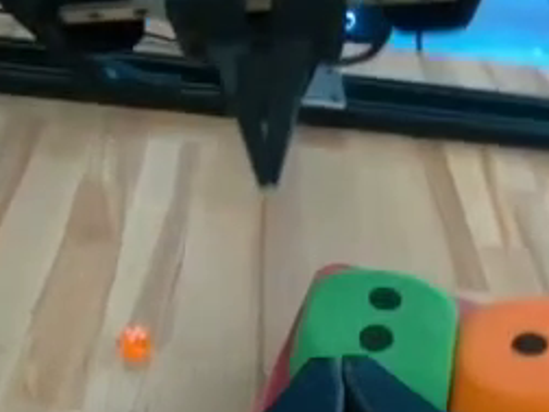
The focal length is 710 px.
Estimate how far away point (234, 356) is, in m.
0.44
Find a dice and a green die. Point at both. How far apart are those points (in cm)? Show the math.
Dice: at (539, 356), depth ~ 34.1 cm
Green die: at (380, 314), depth ~ 35.8 cm
Offset across the image ~ 7.7 cm
Depth offset = 35.8 - 34.1 = 1.7 cm
Total distance = sqrt(offset across the image**2 + depth offset**2) = sqrt(7.7**2 + 1.7**2) = 7.9 cm
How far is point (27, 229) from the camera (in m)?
0.50
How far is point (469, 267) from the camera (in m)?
0.53
